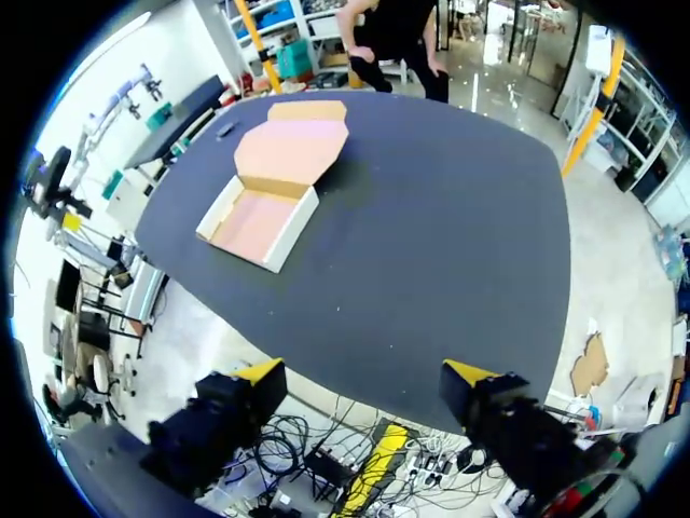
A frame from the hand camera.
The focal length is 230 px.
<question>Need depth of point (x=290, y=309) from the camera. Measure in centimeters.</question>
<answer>Roughly 31.1 centimeters from the viewpoint.</answer>
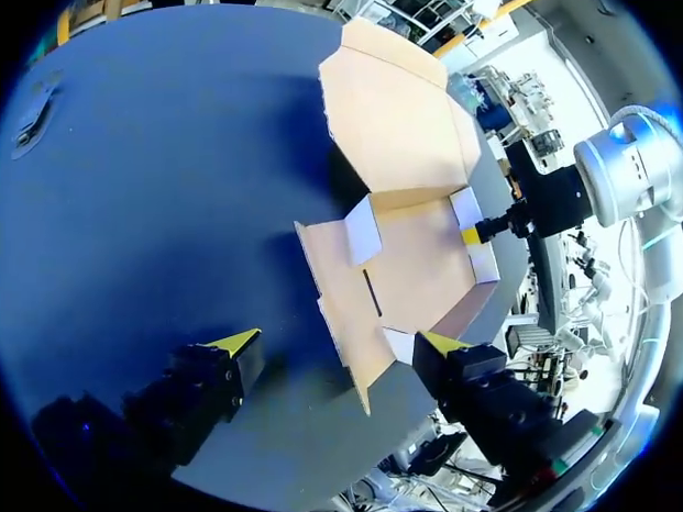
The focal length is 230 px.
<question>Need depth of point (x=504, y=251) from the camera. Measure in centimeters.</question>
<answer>Roughly 40.0 centimeters from the viewpoint.</answer>
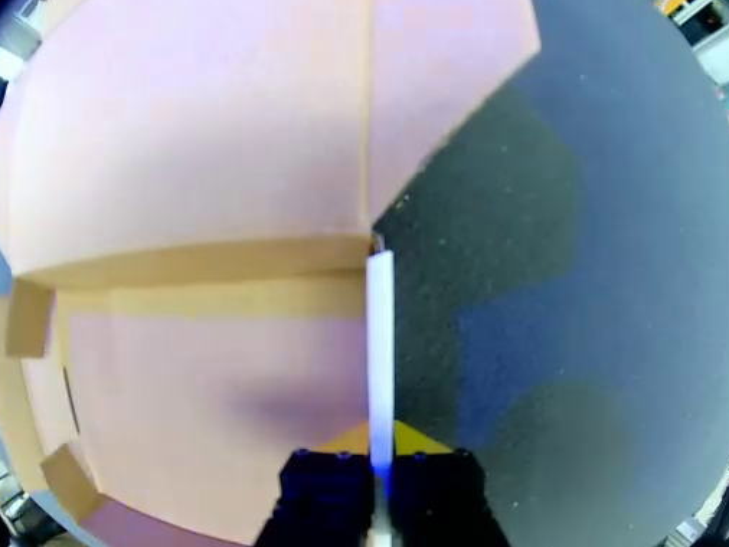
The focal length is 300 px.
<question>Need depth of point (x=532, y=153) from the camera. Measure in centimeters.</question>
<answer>Roughly 10.8 centimeters from the viewpoint.</answer>
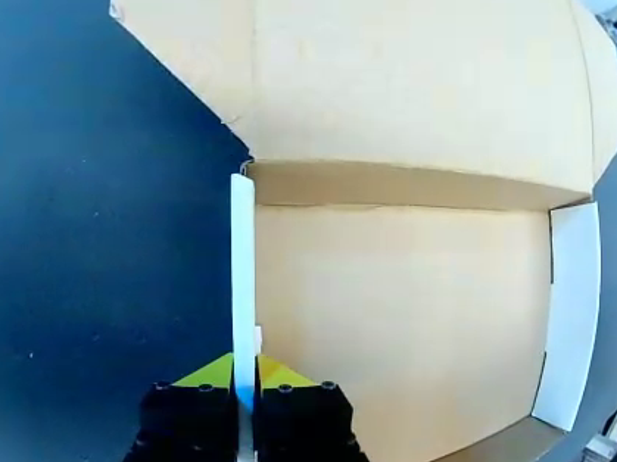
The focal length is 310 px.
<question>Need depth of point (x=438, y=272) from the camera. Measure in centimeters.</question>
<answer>Roughly 13.3 centimeters from the viewpoint.</answer>
